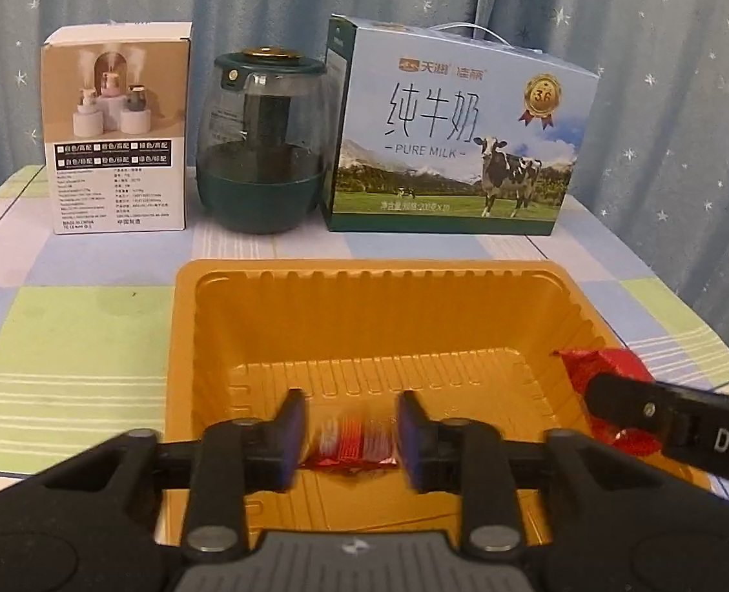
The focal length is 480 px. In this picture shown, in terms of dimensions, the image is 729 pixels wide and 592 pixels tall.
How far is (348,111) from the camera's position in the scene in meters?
0.41

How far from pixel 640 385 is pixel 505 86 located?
36.0 cm

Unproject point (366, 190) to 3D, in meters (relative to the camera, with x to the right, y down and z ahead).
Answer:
(0.002, -0.102, 0.458)

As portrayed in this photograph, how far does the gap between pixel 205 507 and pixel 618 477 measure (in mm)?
75

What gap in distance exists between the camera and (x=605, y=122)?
25.86 inches

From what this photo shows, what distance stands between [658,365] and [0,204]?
696 mm

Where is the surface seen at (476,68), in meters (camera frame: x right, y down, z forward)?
(0.106, -0.212, 0.409)

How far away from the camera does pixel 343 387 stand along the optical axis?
30.8 centimetres

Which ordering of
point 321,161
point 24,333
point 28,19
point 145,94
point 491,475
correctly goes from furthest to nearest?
1. point 28,19
2. point 321,161
3. point 145,94
4. point 24,333
5. point 491,475

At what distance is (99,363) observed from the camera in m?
0.29

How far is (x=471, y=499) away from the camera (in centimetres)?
7.2

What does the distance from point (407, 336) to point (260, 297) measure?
10.5 centimetres

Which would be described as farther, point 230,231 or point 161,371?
point 230,231

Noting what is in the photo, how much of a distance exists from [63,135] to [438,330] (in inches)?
13.89

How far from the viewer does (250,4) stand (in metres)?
0.59

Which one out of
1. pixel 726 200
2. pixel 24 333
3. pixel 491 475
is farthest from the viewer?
pixel 726 200

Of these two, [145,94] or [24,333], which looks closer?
[24,333]

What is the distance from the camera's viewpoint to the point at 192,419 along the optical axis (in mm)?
198

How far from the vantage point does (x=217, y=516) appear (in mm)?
66

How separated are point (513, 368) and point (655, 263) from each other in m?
0.63

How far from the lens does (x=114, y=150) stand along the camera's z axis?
369 mm

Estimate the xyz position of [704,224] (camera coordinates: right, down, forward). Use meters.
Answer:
(0.621, -0.125, 0.716)

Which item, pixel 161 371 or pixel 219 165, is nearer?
pixel 161 371
